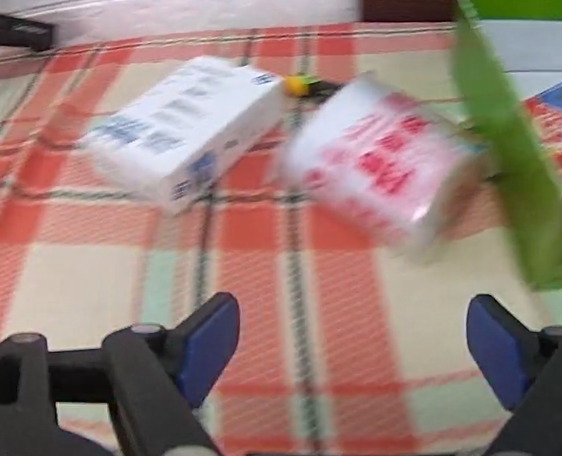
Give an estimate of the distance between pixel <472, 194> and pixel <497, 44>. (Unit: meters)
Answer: 0.144
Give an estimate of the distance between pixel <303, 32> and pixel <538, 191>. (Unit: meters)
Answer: 0.306
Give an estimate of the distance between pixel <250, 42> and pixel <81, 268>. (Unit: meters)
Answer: 0.262
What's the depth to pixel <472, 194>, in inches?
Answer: 11.5
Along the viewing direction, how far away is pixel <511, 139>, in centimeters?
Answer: 25.8
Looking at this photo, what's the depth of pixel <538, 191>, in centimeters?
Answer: 22.6
